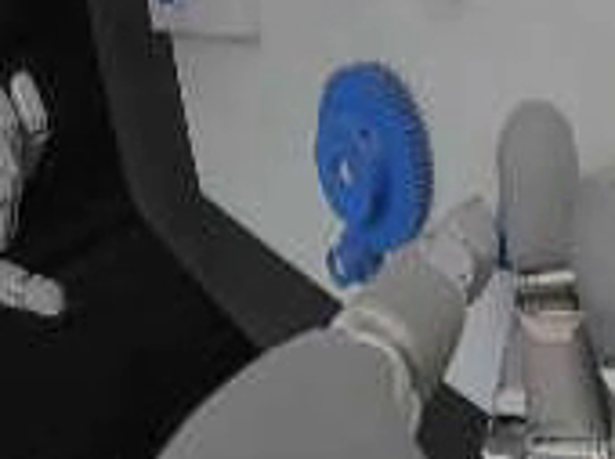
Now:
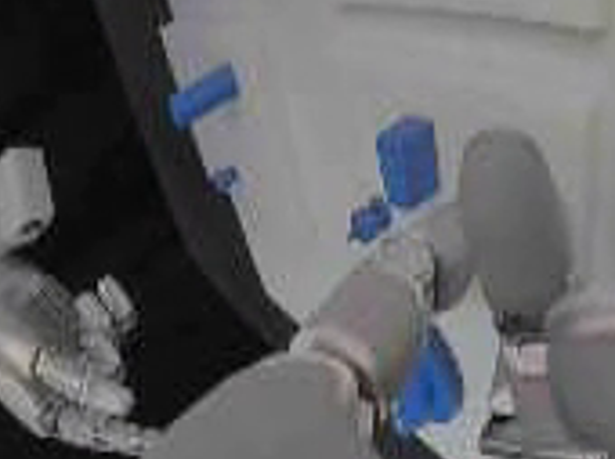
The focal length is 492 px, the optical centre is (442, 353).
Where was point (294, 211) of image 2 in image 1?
[241, 7]
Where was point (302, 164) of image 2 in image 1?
out of view
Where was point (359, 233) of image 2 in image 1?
out of view
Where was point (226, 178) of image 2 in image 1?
out of view
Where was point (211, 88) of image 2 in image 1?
out of view
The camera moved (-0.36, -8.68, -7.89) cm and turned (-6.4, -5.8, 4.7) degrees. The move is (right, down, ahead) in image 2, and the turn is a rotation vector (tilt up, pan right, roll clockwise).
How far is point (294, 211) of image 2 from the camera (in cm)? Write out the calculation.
Same point in image 1: (241, 7)
Lens distortion: too large to triangulate
Depth by eye: about 28.5 cm
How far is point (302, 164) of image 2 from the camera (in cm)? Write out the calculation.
Same point in image 1: out of view, so can't triangulate
Depth by eye: about 25.3 cm
